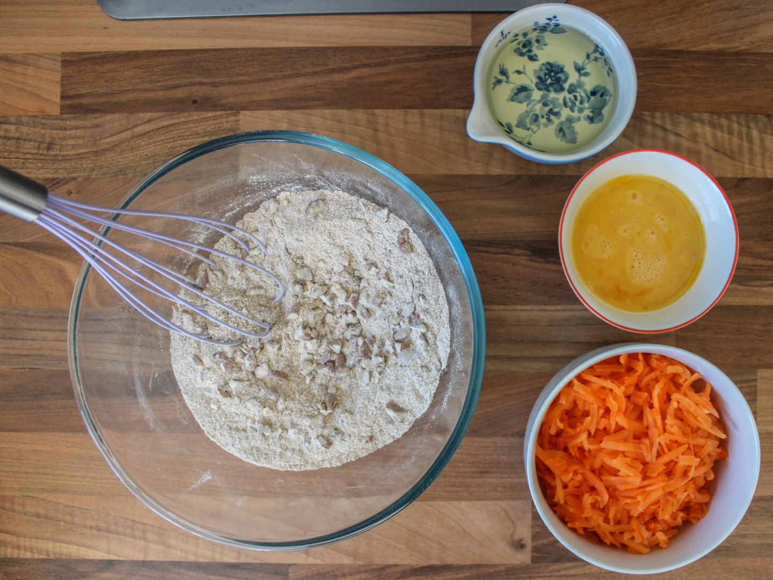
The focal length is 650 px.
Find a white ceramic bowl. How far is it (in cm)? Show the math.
Location: (723, 482)
Edge pixels: (529, 489), (758, 456)
Size in pixels = sqrt((758 - 529)^2 + (489 - 456)^2) = 231 px
Physical size ≈ 13.7 cm
Distance = focal length * physical size / size in pixels = 650 * 13.7 / 231 = 38.5 cm
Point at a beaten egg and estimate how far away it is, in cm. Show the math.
Location: (637, 242)
Edge pixels: (621, 176), (653, 309)
Size in pixels = sqrt((653 - 621)^2 + (309 - 176)^2) = 137 px
Physical size ≈ 8.4 cm
Distance = focal length * physical size / size in pixels = 650 * 8.4 / 137 = 39.9 cm
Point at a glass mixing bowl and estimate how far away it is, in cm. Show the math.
Location: (161, 409)
Edge pixels: (238, 545), (291, 131)
Size in pixels = sqrt((291 - 238)^2 + (545 - 131)^2) = 417 px
Physical size ≈ 26.6 cm
Distance = focal length * physical size / size in pixels = 650 * 26.6 / 417 = 41.5 cm
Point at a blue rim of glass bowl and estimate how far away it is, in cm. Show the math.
Location: (475, 347)
Edge pixels: (209, 538), (386, 164)
Size in pixels = sqrt((386 - 209)^2 + (538 - 164)^2) = 414 px
Physical size ≈ 24.7 cm
Distance = focal length * physical size / size in pixels = 650 * 24.7 / 414 = 38.8 cm
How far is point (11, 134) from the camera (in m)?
0.443
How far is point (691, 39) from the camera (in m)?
0.434
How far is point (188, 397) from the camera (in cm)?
41.5
